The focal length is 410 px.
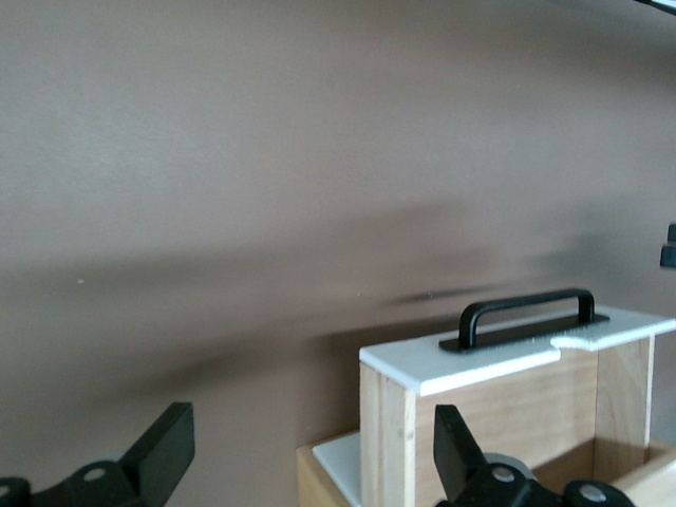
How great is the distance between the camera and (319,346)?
16.36 inches

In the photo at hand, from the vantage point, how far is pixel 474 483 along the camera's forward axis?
3.99 inches

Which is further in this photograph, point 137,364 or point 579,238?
point 579,238

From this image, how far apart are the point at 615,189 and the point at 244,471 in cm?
62.4

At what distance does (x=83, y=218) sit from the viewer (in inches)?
11.83

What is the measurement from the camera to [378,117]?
41.0 cm

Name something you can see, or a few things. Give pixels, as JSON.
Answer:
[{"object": "handle", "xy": [528, 312]}]

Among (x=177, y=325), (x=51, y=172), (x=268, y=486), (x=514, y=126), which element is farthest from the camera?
(x=514, y=126)

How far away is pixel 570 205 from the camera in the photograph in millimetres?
561

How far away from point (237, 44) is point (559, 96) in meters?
0.412

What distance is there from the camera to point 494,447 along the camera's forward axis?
0.409 meters

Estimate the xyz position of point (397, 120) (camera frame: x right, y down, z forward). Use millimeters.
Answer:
(58, -141, 422)

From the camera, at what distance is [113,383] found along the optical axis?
330 mm

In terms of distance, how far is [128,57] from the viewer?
30.3 cm

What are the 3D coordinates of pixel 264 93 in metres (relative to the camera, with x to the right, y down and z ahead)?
(-0.066, -0.142, 0.353)

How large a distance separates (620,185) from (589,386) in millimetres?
321

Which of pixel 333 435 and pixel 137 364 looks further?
pixel 333 435

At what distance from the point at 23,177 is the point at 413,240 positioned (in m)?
0.347
